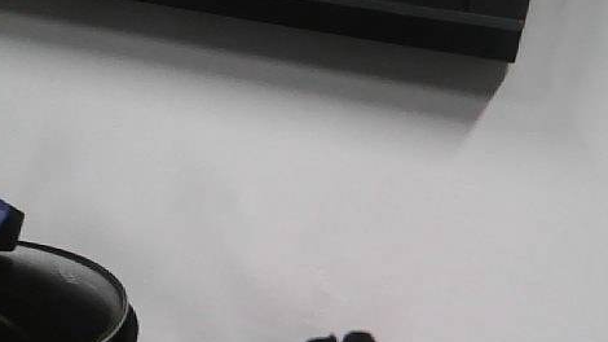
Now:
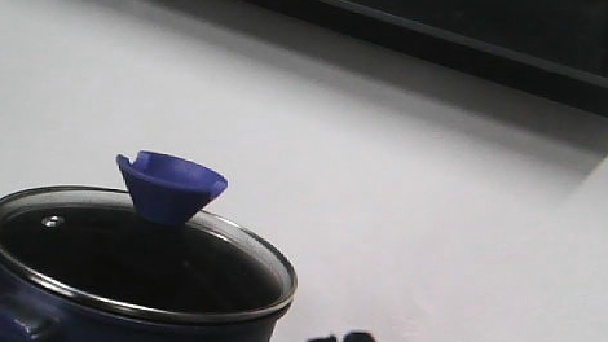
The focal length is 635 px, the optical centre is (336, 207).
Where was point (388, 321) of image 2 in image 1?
[298, 315]
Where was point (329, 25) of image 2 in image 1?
[158, 0]
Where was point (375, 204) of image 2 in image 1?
[257, 192]
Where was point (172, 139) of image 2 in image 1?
[18, 158]
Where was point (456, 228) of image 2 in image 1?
[348, 203]
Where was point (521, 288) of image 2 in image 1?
[428, 254]
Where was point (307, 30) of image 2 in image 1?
[141, 9]
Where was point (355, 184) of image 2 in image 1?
[231, 174]
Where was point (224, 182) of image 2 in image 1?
[23, 223]
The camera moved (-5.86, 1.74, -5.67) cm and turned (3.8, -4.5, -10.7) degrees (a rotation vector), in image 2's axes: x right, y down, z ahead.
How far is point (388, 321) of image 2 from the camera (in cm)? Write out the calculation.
Match in image 1: (298, 315)
Lens distortion: small
Corrected for the turn = (298, 315) rotated by (-3.8, 4.5, 10.7) degrees = (324, 354)
Shift in x = 324 - 388 = -64 px
Pixels from centre = 324 - 336 = -12 px
Depth = (focal length × move right - pixels from centre × move ahead) / shift = (635 × (-5.86) - (-12) × (-5.67)) / (-64) = (-3721.1 - 68.04) / (-64) = -3789.14 / (-64) = 59.2 cm
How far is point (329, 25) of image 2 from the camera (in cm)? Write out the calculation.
Match in image 1: (158, 0)
Lens distortion: small
Corrected for the turn = (158, 0) rotated by (-3.8, 4.5, 10.7) degrees = (249, 25)
Shift in x = 249 - 329 = -80 px
Pixels from centre = 249 - 336 = -87 px
Depth = (focal length × move right - pixels from centre × move ahead) / shift = (635 × (-5.86) - (-87) × (-5.67)) / (-80) = (-3721.1 - 493.29) / (-80) = -4214.39 / (-80) = 52.7 cm
